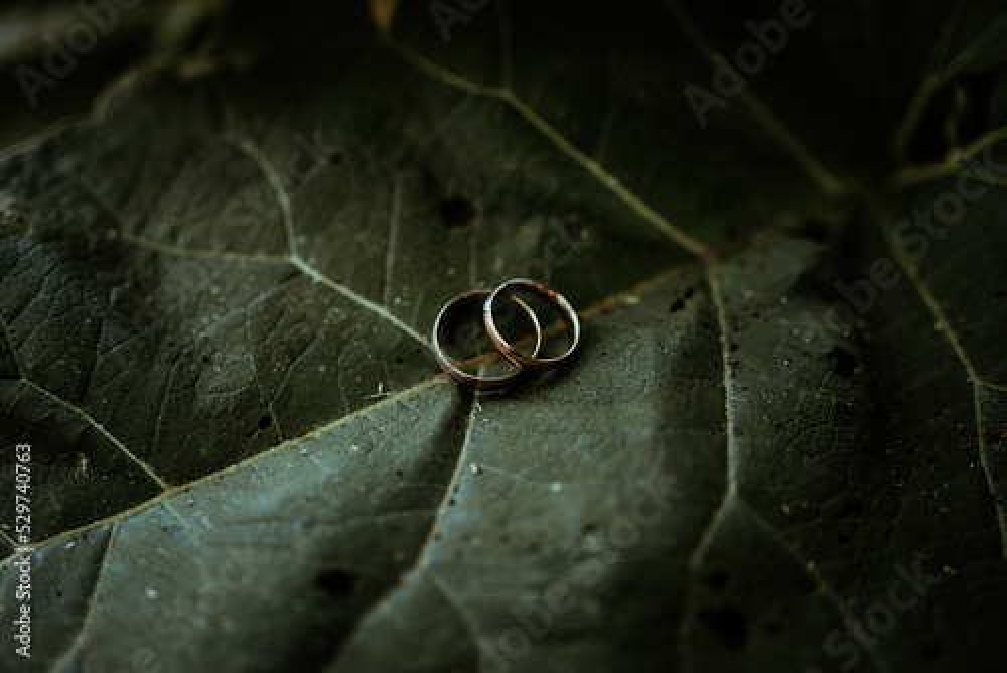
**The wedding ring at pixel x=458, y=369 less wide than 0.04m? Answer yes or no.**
Yes.

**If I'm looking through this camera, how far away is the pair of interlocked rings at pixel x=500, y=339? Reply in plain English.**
Measured from the camera, the pair of interlocked rings at pixel x=500, y=339 is 0.205m away.

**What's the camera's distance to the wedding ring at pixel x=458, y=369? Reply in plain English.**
The estimated depth of the wedding ring at pixel x=458, y=369 from the camera is 0.205m.

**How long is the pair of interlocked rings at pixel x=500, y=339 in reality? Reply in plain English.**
At full length, the pair of interlocked rings at pixel x=500, y=339 measures close to 0.028m.

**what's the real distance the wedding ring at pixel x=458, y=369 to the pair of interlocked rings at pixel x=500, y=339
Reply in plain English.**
The direct distance between the wedding ring at pixel x=458, y=369 and the pair of interlocked rings at pixel x=500, y=339 works out to 0.010m.

